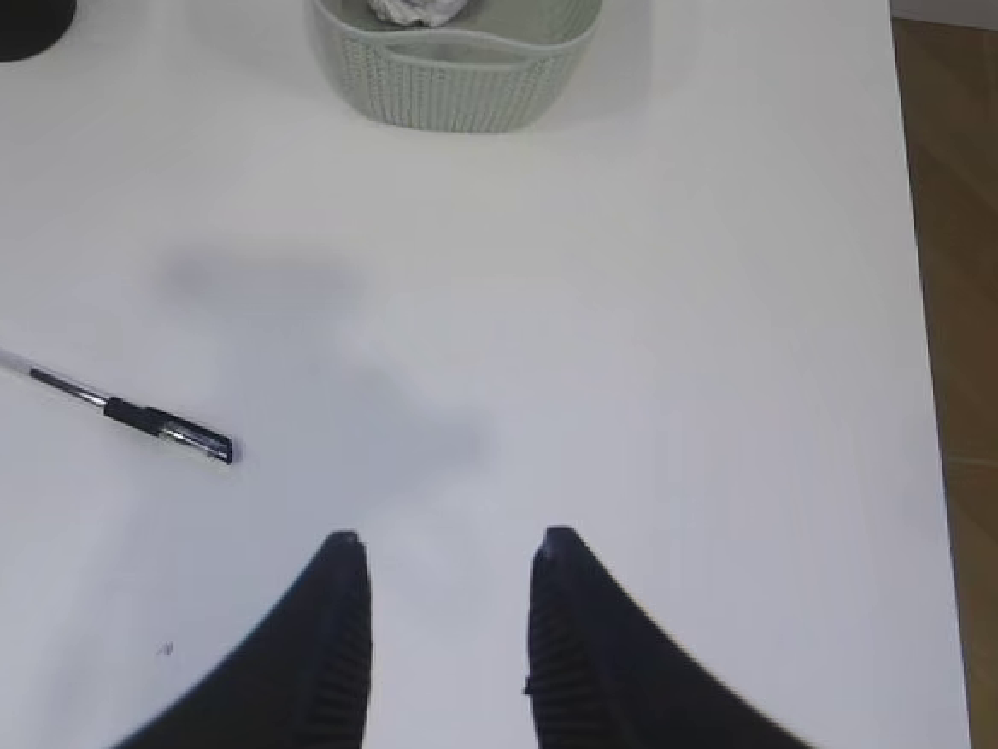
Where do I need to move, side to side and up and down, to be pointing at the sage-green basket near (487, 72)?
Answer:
2.8 centimeters right, 3.8 centimeters up.
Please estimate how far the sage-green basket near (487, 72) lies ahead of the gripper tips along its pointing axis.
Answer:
34.5 centimeters.
